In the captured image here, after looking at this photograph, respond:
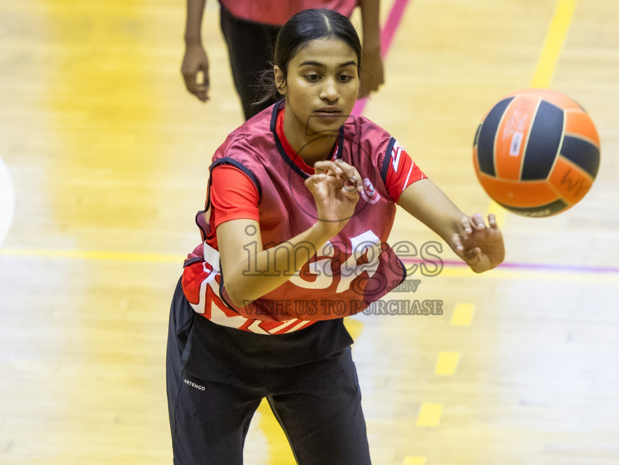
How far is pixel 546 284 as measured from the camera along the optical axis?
10.8m

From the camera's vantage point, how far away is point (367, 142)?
20.2 feet

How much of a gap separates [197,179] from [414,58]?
8.37 feet

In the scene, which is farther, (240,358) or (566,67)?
(566,67)

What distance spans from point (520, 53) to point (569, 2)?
3.98ft

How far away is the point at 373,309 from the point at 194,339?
159 inches

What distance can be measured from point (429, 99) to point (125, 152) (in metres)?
1.88

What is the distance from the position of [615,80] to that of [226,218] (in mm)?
8491

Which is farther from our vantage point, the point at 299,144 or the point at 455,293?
the point at 455,293

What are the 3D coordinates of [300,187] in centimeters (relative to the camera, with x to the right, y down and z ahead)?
(-2, -11, 602)

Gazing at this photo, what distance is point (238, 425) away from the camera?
21.1 ft

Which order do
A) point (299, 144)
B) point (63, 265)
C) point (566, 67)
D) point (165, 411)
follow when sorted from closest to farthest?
point (299, 144) < point (165, 411) < point (63, 265) < point (566, 67)

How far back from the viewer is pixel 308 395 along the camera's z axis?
6.39 metres

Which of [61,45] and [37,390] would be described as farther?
[61,45]

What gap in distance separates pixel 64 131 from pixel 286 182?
7361mm

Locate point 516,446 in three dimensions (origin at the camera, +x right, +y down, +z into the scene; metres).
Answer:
(0.77, 0.80, 9.08)

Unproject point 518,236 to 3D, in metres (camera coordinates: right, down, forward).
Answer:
(0.99, 0.02, 11.48)

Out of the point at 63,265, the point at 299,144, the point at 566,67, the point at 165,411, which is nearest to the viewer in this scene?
the point at 299,144

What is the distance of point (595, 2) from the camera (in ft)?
51.1

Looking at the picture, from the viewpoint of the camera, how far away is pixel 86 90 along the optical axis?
14045 mm

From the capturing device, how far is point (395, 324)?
10421mm

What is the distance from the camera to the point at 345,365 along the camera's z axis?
21.4 feet

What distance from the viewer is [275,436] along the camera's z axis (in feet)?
30.5
